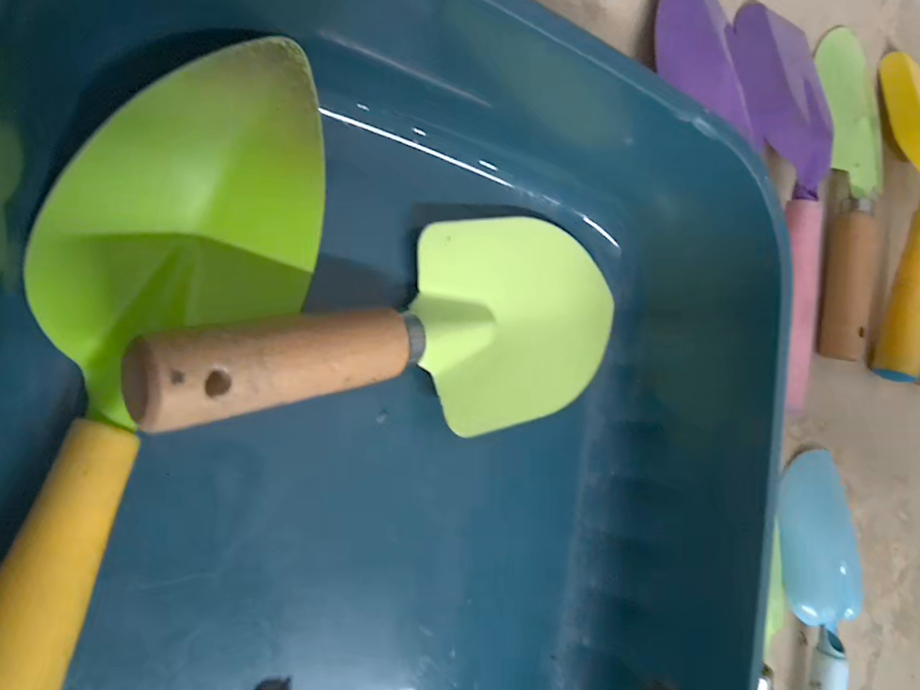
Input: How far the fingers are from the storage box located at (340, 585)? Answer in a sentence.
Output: Distance is 127 mm.
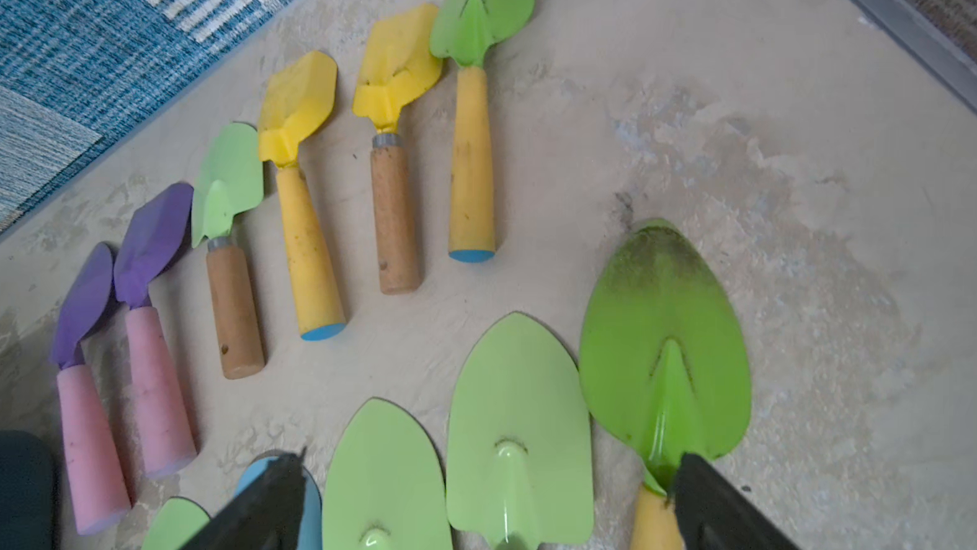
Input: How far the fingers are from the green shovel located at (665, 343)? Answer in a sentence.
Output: Distance is 108 mm.
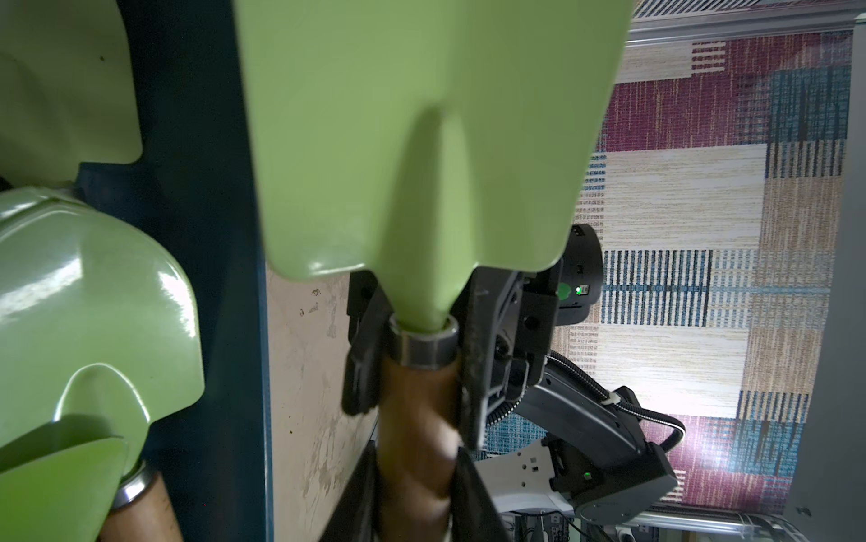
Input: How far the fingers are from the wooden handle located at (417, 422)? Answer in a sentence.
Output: Distance is 28 mm.
